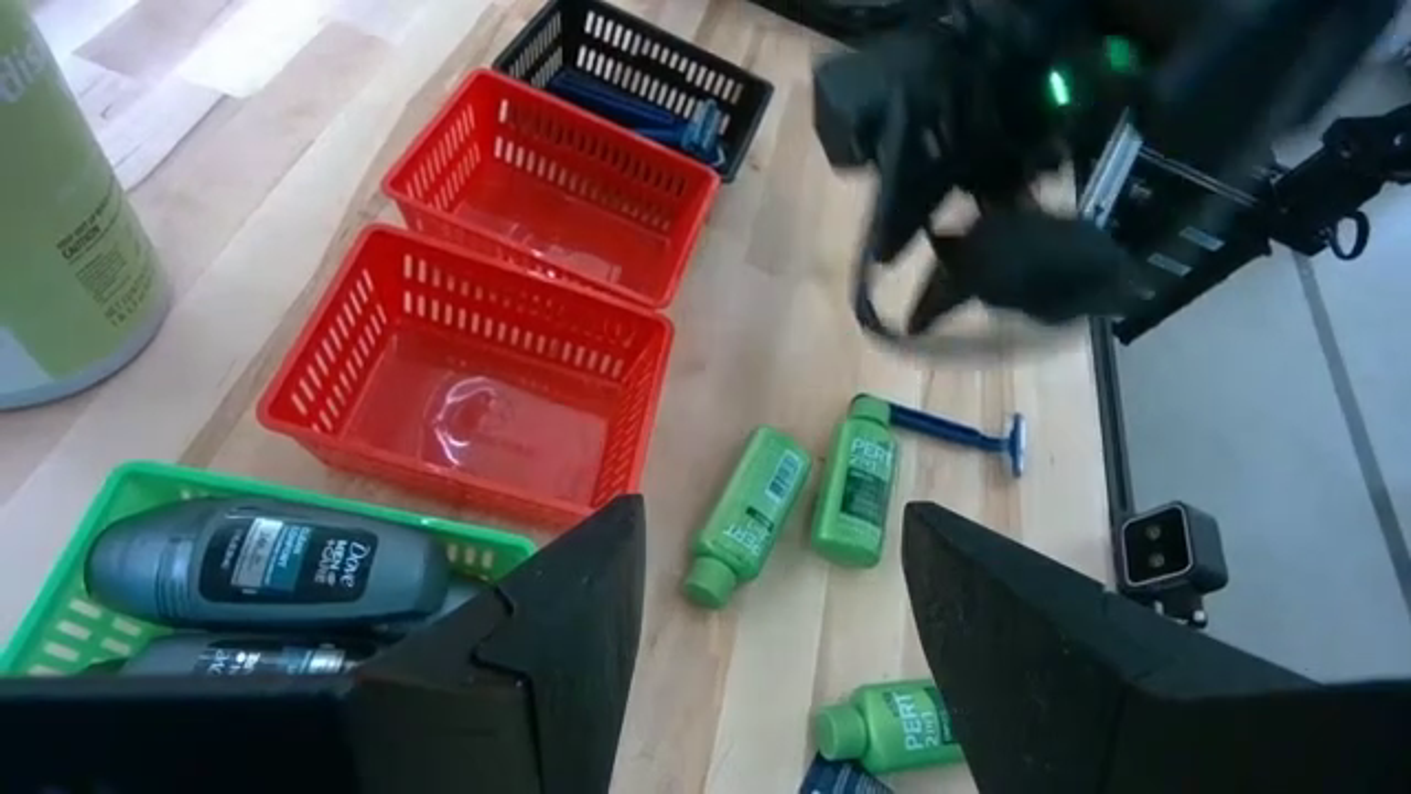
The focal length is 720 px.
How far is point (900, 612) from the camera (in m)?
0.379
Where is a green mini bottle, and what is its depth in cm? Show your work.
Position in the image: (854, 495)
Endpoints: (825, 475), (892, 487)
Apparent size = sqrt((892 - 825)**2 + (487 - 475)**2) = 68 px
Real size ~ 3.8 cm
Depth = focal length * real size / apparent size = 720 * 3.8 / 68 = 40.2 cm
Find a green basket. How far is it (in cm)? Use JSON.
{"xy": [71, 636], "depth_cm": 23.6}
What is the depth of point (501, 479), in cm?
34.7
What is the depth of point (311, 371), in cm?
30.2
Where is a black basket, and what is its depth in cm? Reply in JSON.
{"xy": [585, 36], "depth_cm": 48.5}
